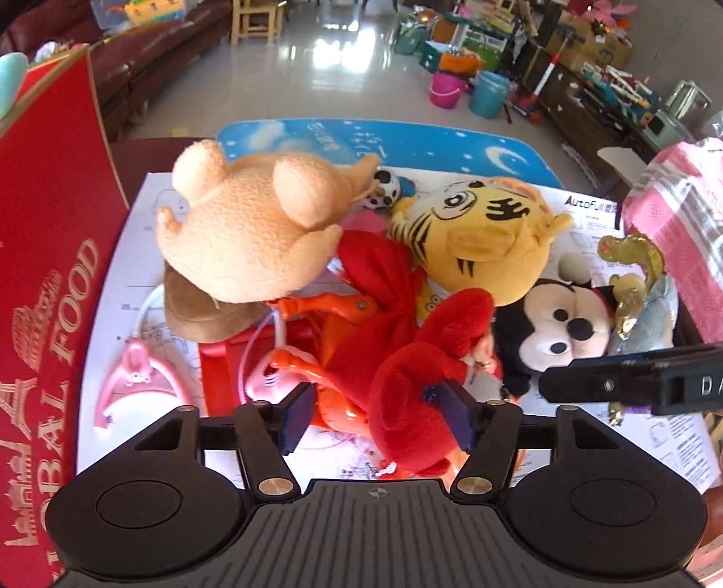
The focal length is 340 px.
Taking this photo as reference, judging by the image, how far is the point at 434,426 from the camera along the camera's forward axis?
0.159 m

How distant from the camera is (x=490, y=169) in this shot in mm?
503

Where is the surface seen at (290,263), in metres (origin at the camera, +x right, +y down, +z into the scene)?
(-0.054, -0.028, 0.208)

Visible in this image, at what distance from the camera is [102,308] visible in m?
0.253

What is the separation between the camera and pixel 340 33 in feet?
7.331

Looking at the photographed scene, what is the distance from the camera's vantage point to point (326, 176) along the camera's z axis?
0.632 ft

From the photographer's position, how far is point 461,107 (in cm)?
168.7

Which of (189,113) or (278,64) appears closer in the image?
(189,113)

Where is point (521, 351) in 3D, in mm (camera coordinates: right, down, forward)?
(126, 38, 271)

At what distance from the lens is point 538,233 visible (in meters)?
0.209

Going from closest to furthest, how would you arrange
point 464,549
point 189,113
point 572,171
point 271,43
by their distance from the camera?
1. point 464,549
2. point 189,113
3. point 572,171
4. point 271,43

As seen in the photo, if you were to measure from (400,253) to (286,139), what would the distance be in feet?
0.954

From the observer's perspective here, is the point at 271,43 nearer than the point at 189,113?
No

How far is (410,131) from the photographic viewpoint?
50.9 cm

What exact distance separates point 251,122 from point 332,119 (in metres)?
0.132

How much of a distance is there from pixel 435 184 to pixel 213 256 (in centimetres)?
30.6

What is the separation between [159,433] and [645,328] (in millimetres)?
324

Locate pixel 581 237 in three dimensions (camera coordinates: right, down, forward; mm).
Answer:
(331, -112, 464)

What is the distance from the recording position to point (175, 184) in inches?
7.15

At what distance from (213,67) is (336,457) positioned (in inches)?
90.83

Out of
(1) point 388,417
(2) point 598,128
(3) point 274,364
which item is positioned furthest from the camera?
(2) point 598,128

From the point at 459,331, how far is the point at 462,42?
9.605 ft

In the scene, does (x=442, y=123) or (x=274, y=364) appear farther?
(x=442, y=123)
